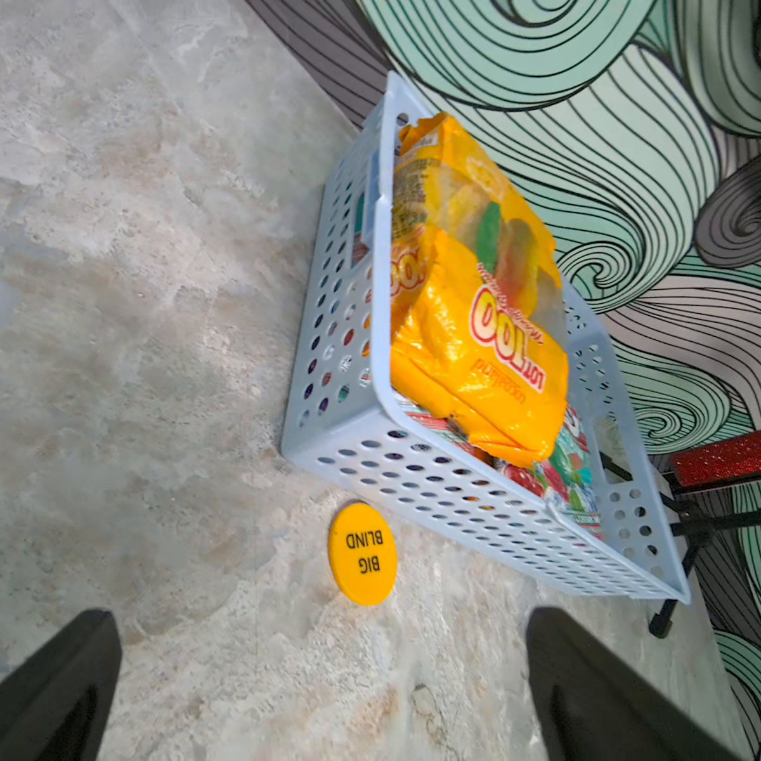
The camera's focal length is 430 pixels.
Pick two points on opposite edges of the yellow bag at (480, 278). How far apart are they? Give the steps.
Physical size ≈ 16.9 cm
Edges: (480, 146), (480, 448)
Size in the image = 448 − 146 = 302 px
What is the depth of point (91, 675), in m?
0.085
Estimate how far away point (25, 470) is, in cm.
14.8
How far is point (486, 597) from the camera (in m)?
0.299
